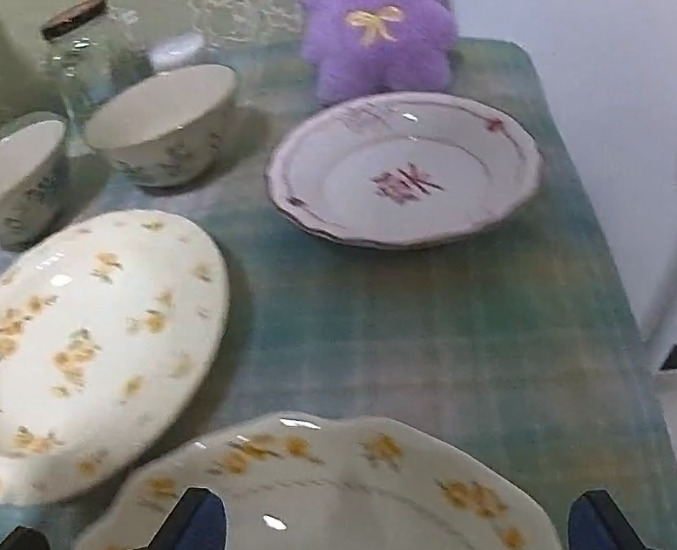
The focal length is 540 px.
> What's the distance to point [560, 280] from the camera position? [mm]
291 millimeters
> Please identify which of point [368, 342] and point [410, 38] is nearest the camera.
point [368, 342]
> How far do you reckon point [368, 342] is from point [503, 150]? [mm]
172 millimeters
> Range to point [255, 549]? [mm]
207 millimeters
